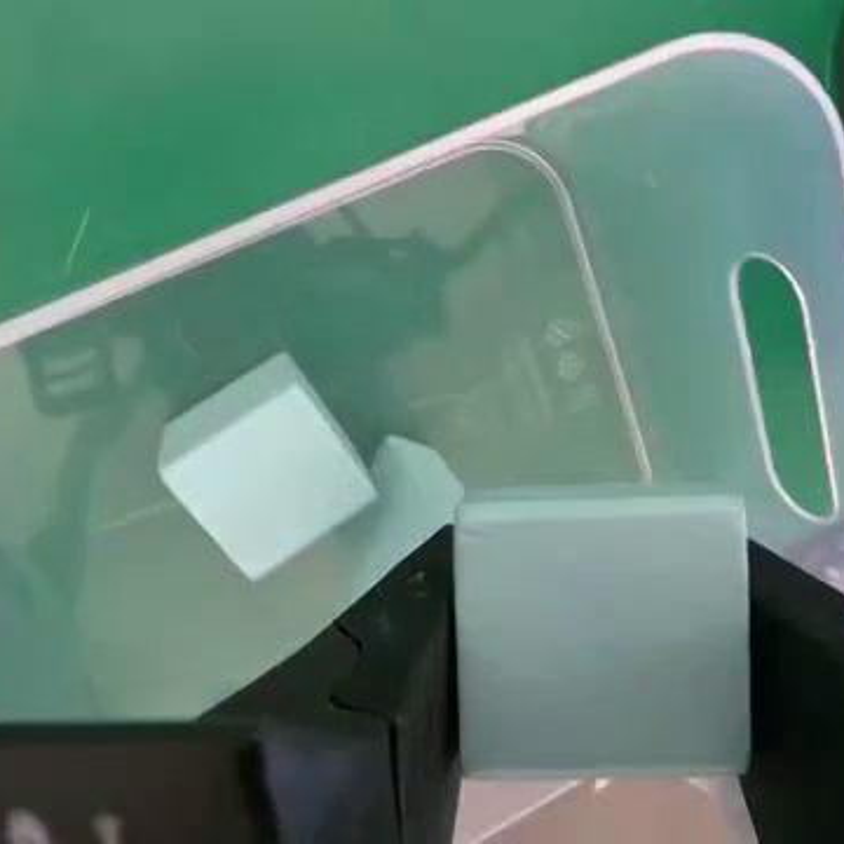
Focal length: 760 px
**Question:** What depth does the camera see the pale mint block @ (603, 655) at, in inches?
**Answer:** roughly 3 in

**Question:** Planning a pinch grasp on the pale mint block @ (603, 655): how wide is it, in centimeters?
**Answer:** roughly 3 cm

